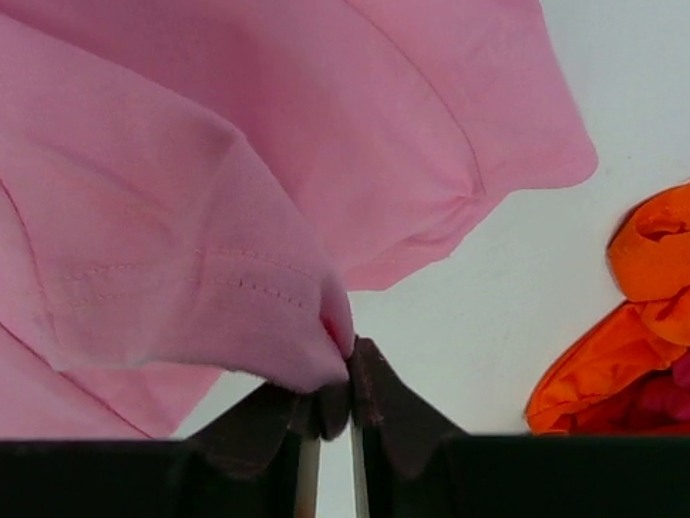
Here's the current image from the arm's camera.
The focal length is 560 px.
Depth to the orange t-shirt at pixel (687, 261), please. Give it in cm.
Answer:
Around 34.2 centimeters.
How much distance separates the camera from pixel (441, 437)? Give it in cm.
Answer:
Looks like 7.8 centimeters.
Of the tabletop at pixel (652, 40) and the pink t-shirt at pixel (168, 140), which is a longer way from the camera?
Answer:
That would be the tabletop.
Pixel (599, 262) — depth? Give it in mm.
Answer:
Pixel (599, 262) sits about 328 millimeters away.
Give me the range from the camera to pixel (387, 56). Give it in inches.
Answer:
Close to 7.3 inches.
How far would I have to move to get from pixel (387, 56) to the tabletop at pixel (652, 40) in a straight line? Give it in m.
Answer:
I get 0.116 meters.
